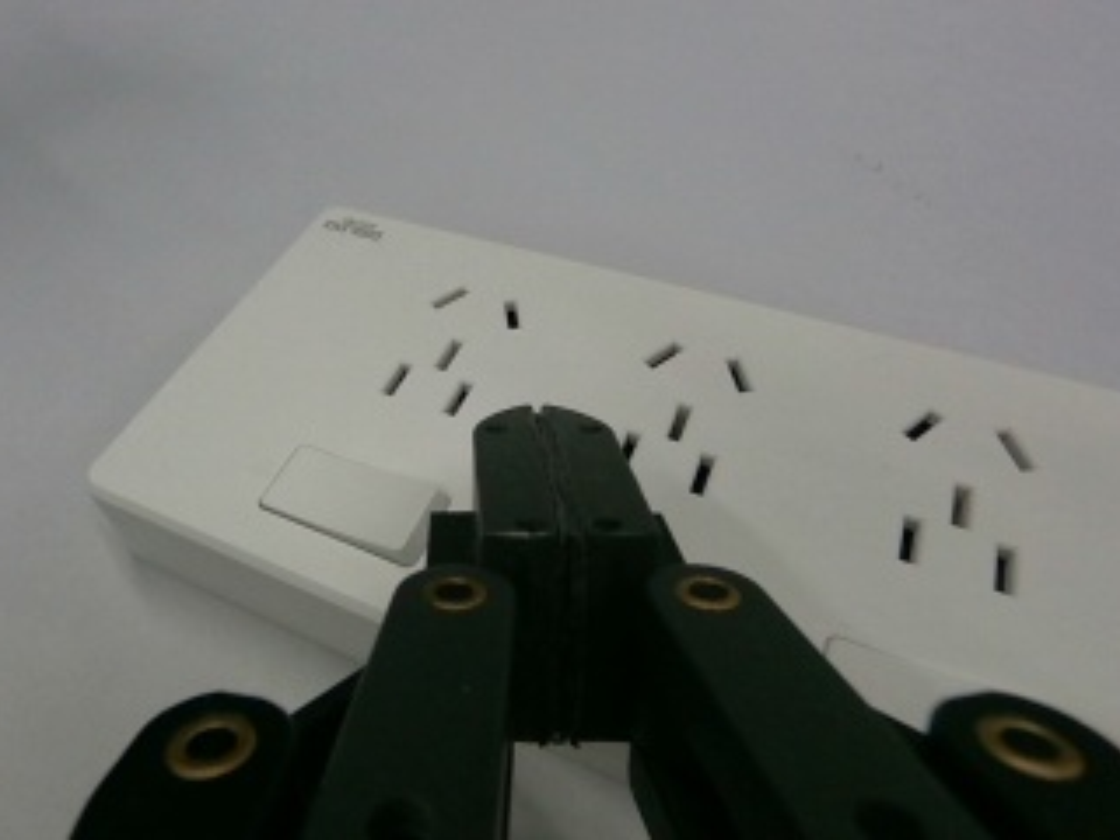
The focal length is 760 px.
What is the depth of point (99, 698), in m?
0.132
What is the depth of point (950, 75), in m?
0.237
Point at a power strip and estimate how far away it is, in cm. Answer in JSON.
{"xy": [799, 397], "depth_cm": 13.1}
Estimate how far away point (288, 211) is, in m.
0.219
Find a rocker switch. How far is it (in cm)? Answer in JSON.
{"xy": [337, 502], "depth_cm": 12.4}
